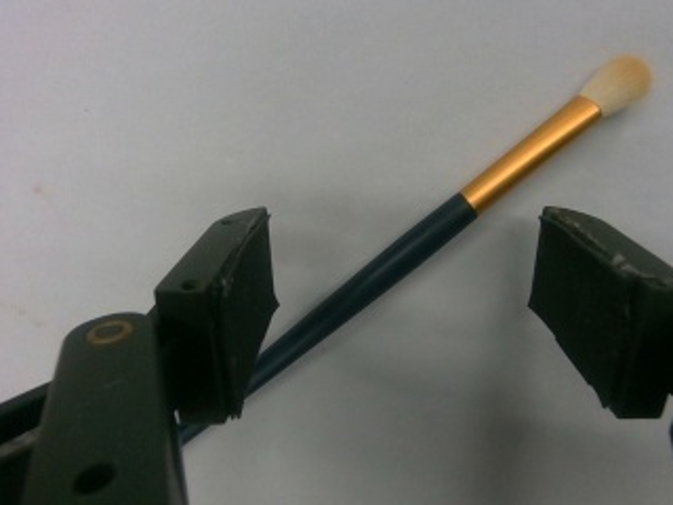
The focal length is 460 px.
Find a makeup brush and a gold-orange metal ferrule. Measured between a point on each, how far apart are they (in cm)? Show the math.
Makeup brush: pixel (619, 85), depth ≈ 10.1 cm
Gold-orange metal ferrule: pixel (577, 114), depth ≈ 10.2 cm
Difference across the image ≈ 1.1 cm
Depth difference = 10.2 − 10.1 = 0.1 cm
Distance = √(difference across the image² + depth difference²) = √(1.1² + 0.1²) = 1.1 cm
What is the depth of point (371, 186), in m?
0.112
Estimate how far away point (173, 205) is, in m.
0.117
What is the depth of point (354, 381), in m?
0.118
